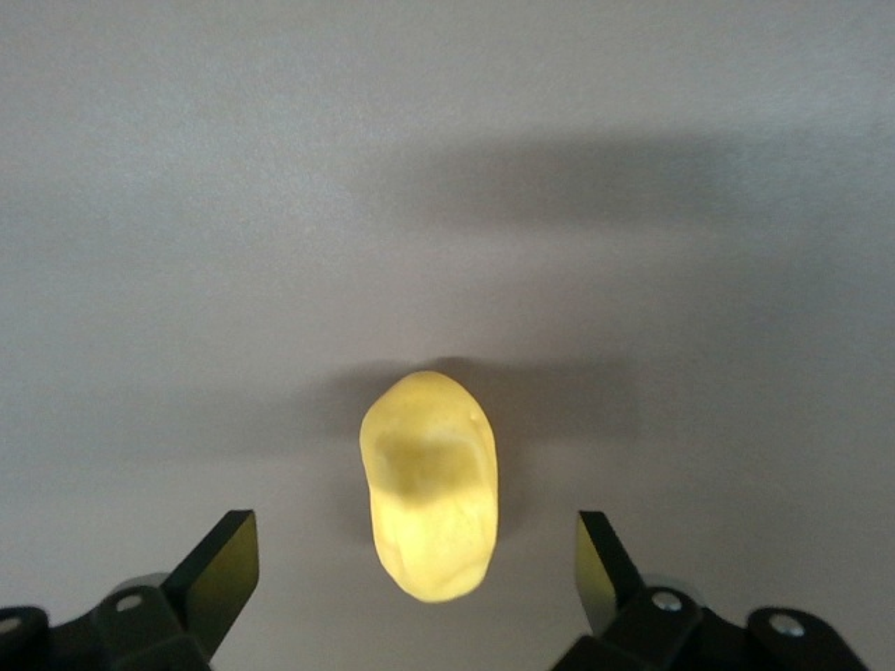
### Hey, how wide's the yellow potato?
0.044 meters

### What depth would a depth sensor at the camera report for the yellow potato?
0.176 meters

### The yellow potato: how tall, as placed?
0.051 meters

